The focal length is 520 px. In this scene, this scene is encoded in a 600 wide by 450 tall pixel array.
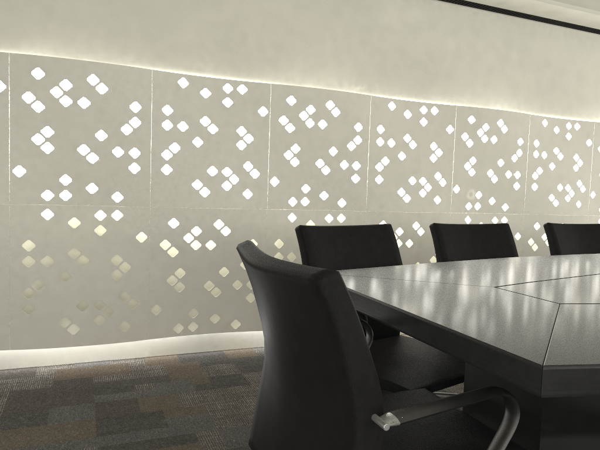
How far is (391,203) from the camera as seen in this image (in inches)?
119

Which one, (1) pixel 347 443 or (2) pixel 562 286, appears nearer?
(1) pixel 347 443

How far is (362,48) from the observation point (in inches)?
116

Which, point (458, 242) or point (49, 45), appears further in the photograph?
point (49, 45)

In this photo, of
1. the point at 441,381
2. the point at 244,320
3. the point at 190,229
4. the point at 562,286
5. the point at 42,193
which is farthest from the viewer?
the point at 244,320

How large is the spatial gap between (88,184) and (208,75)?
0.80 m

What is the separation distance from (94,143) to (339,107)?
127 centimetres

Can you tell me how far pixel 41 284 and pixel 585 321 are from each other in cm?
227

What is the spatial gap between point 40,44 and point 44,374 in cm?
148

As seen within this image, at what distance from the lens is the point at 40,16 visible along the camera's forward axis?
91.4 inches

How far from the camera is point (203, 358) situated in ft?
8.60

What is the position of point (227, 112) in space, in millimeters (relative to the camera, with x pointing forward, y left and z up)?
(2627, 366, 570)

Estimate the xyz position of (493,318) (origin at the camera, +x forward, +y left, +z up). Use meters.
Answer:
(0.89, -0.33, -0.16)

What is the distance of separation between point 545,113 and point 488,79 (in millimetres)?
525

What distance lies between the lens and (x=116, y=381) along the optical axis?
7.48 ft

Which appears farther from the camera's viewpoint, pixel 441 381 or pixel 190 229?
pixel 190 229

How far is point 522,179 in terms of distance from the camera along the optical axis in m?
3.40

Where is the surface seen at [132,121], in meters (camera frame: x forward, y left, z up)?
(2.50, 0.81, 0.50)

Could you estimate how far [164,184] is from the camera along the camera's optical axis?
2518 mm

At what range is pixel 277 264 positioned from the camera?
823 millimetres

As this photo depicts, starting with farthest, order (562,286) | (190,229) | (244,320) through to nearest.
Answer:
(244,320), (190,229), (562,286)

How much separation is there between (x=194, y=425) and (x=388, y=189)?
1.71m

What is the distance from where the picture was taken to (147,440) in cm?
176
